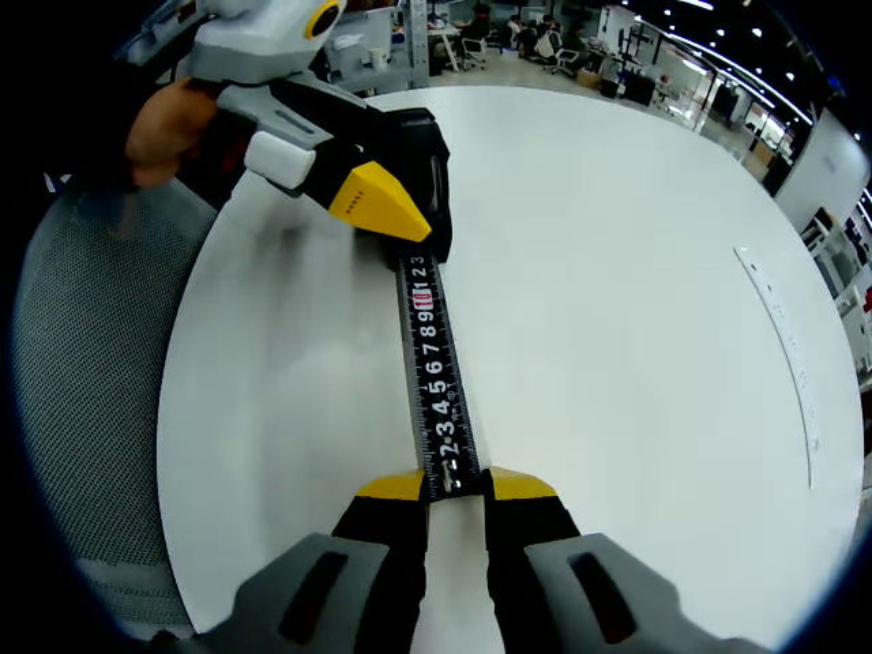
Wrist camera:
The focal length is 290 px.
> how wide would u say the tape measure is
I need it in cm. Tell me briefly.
2.5 centimetres, roughly.
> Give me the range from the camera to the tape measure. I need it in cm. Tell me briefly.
Approximately 12.6 centimetres.
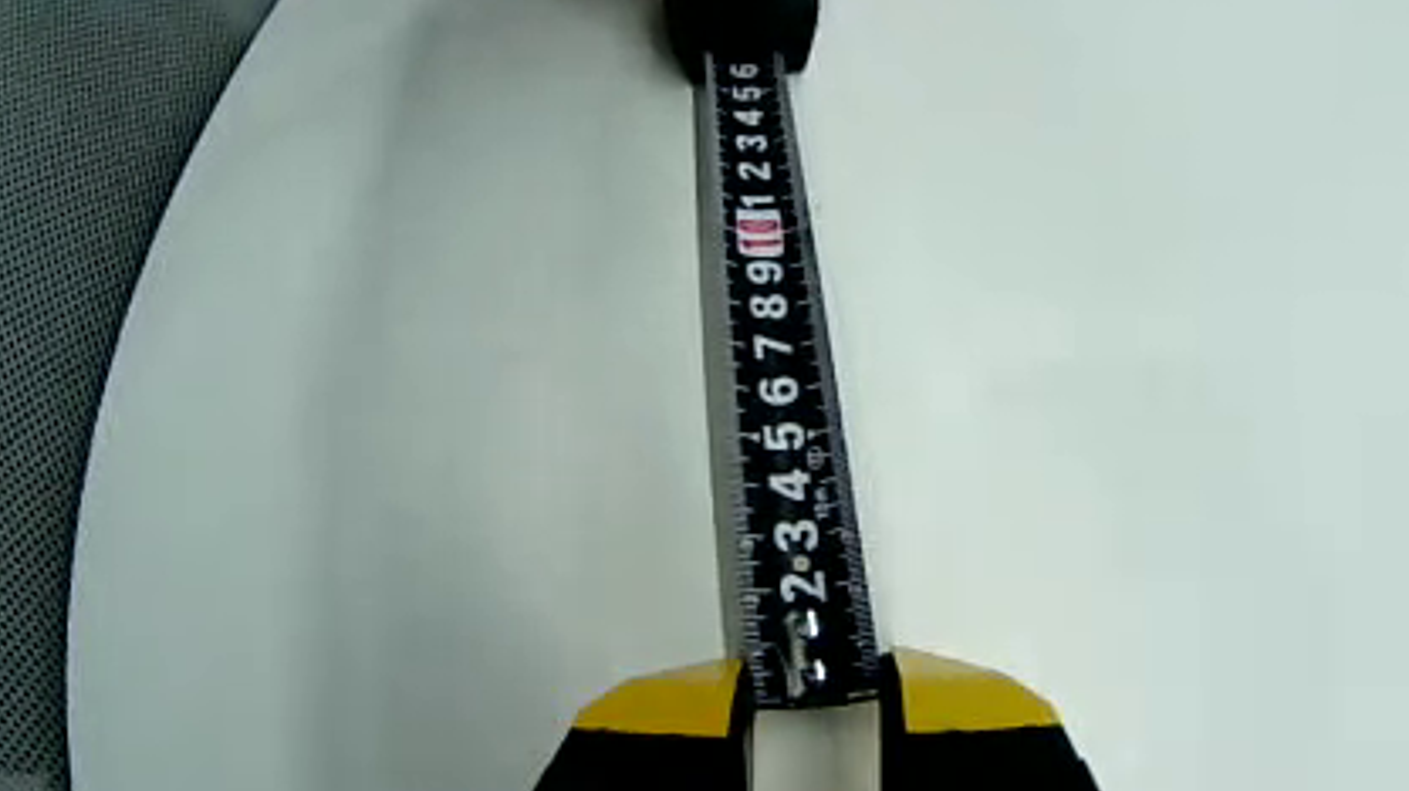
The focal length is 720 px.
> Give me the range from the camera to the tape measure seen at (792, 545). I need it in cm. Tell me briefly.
Approximately 12.8 centimetres.
